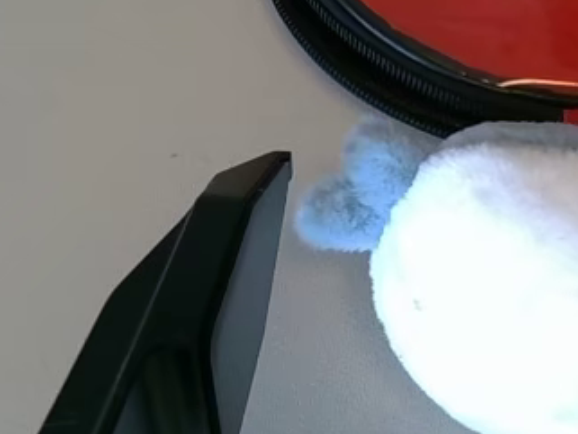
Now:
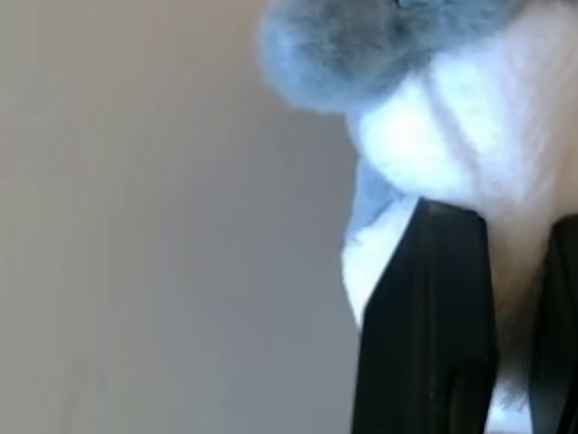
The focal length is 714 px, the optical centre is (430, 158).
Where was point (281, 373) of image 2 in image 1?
out of view
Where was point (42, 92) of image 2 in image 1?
out of view
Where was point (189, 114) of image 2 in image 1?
out of view
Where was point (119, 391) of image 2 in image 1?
out of view
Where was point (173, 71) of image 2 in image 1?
out of view
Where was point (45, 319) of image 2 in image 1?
out of view
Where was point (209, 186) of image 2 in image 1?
out of view
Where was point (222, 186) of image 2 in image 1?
out of view
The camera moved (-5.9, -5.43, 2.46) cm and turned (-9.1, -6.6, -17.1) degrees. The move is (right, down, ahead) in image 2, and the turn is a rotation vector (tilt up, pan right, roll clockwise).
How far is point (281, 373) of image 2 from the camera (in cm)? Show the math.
Match in image 1: out of view, so can't triangulate
Estimated depth ≈ 16.5 cm
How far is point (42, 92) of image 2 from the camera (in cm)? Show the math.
Match in image 1: out of view, so can't triangulate
Estimated depth ≈ 18.2 cm
